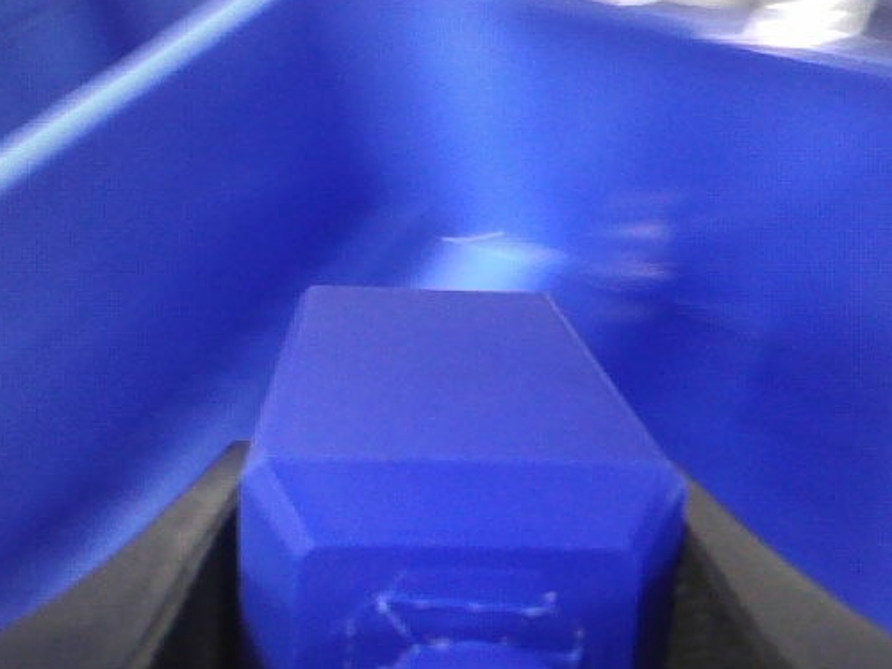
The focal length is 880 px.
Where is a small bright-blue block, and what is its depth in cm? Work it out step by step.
Pixel: (450, 427)
Endpoints: (239, 516), (682, 516)
Apparent size = 682 - 239 = 443 px
True size: about 4.7 cm
Distance from the camera = focal length * true size / apparent size = 880 * 4.7 / 443 = 9.3 cm
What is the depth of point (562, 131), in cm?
46.6
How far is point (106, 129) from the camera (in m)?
0.34
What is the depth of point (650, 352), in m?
0.47
